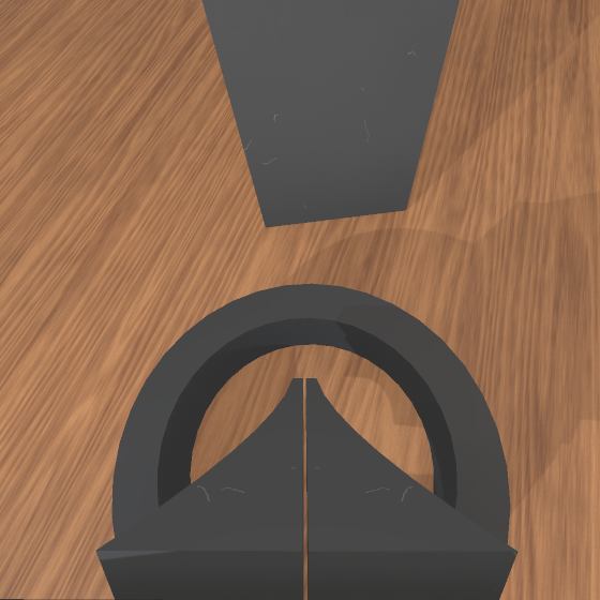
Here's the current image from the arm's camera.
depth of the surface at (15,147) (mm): 197
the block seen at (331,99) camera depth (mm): 106
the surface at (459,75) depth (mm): 190
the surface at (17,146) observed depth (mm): 197
